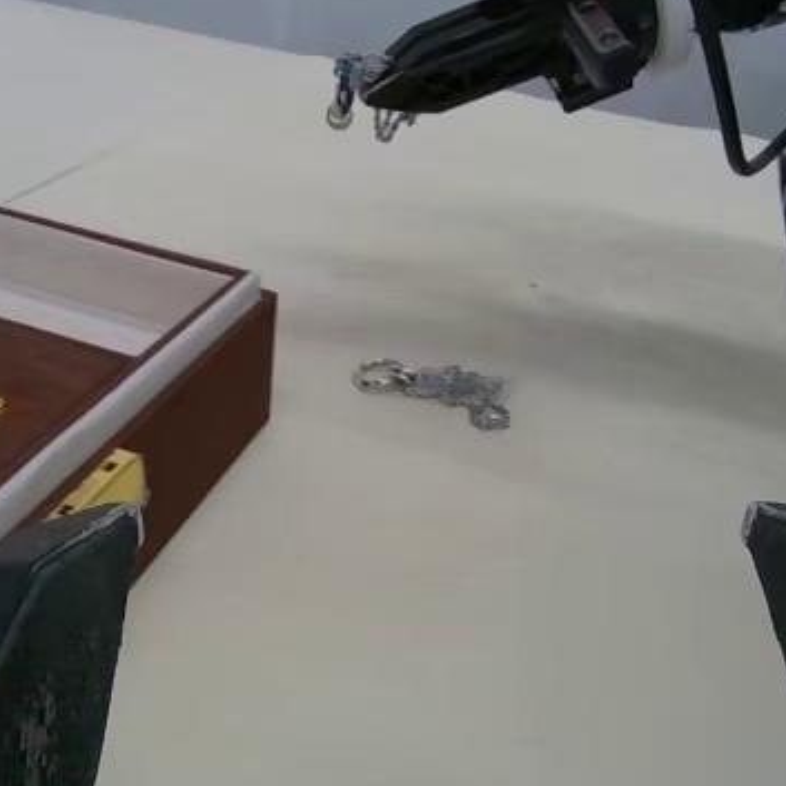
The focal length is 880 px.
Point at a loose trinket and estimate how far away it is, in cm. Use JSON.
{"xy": [428, 386], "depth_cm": 33.0}
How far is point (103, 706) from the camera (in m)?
0.090
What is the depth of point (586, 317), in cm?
39.6
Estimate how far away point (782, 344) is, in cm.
39.5
